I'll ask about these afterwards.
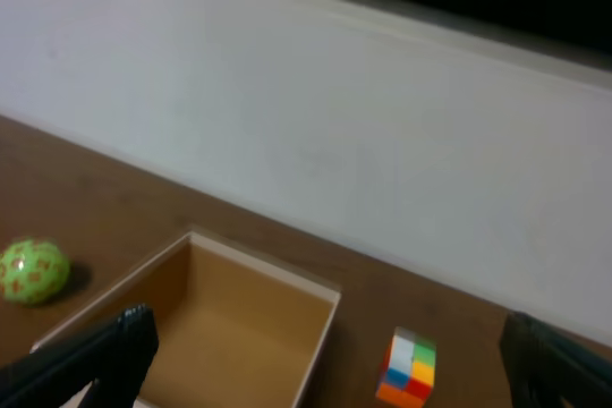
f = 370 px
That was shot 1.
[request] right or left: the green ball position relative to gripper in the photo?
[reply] Left
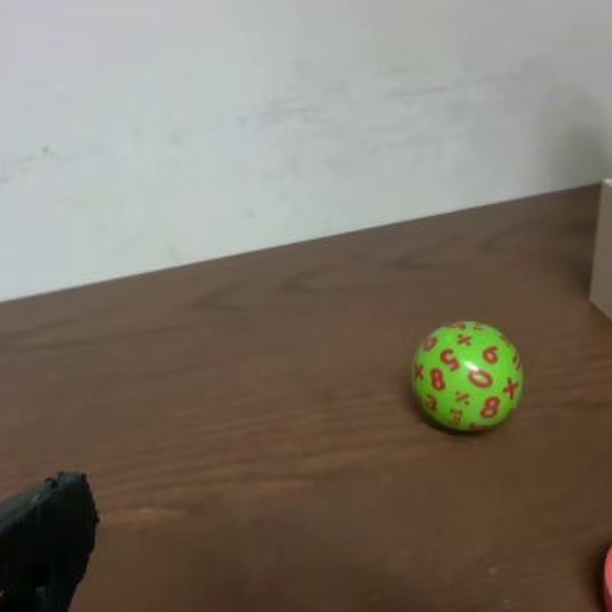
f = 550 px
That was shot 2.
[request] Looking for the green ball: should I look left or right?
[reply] Right
